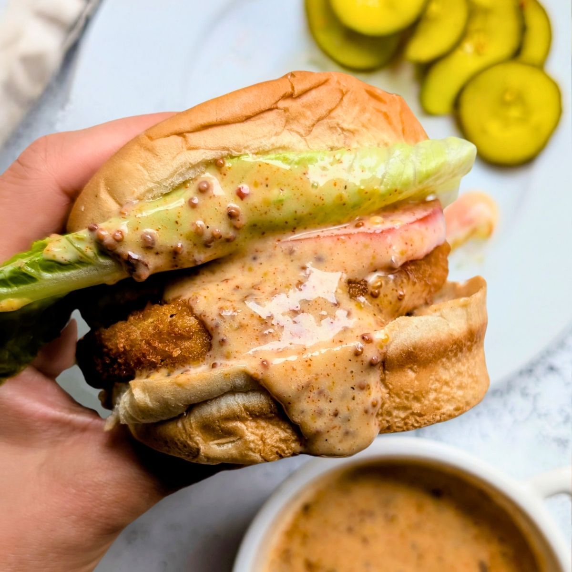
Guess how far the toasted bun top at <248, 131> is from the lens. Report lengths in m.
About 0.254 meters.
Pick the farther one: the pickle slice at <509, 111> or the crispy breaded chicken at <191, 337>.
The pickle slice, I'd say.
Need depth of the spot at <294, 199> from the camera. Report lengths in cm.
Looks like 25.4 centimeters.
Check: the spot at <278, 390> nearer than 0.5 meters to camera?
yes
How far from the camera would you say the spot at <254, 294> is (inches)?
About 10.0 inches from the camera.
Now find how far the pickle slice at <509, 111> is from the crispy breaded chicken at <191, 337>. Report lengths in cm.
They're about 18.2 centimeters apart.
